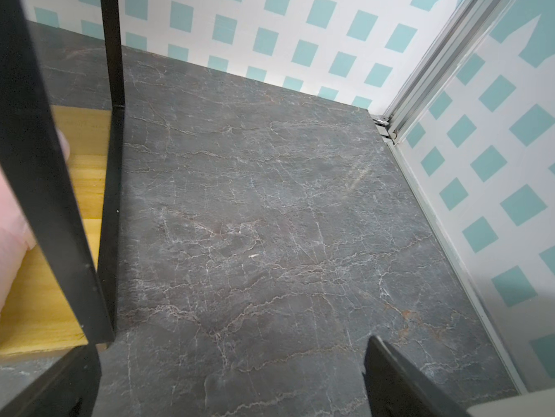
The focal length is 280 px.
The camera's distance to the spot at pixel <343, 287> comes out to 23.8 centimeters.
Of the spot at pixel <427, 267> and the spot at pixel <165, 216>, the one sitting further away is the spot at pixel <427, 267>.
The spot at pixel <379, 109> and the spot at pixel <539, 274> sit about 30.0 centimeters from each other.
